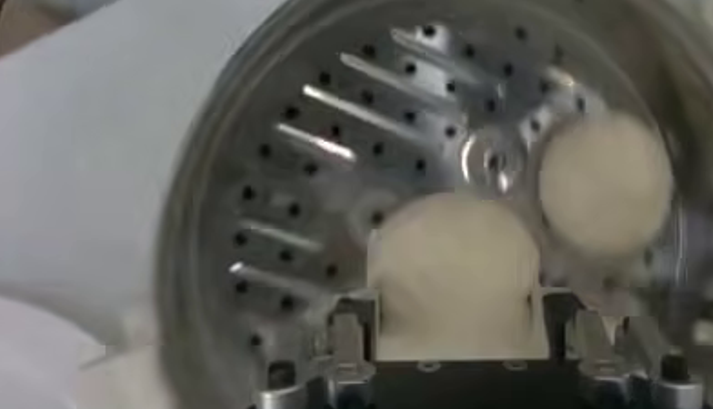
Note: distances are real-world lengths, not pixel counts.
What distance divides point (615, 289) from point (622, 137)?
98mm

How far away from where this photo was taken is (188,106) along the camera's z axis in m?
0.449

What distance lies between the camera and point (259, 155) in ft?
1.028

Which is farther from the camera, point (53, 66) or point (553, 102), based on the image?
point (53, 66)

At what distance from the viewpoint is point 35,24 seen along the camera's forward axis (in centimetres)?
109.2

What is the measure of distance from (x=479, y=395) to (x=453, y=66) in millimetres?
215

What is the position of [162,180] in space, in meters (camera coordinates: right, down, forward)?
(-0.137, -0.018, 0.449)

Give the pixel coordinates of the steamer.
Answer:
[210,188]

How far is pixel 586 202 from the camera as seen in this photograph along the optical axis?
30.2cm

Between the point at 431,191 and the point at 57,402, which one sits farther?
the point at 57,402

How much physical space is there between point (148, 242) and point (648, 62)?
13.95 inches

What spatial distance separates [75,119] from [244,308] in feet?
0.702

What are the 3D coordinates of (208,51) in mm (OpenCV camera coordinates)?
(-107, -112, 448)

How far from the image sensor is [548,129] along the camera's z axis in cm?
33.5

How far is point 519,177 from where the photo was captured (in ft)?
1.099

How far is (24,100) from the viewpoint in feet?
1.426

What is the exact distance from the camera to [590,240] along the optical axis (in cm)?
30.9
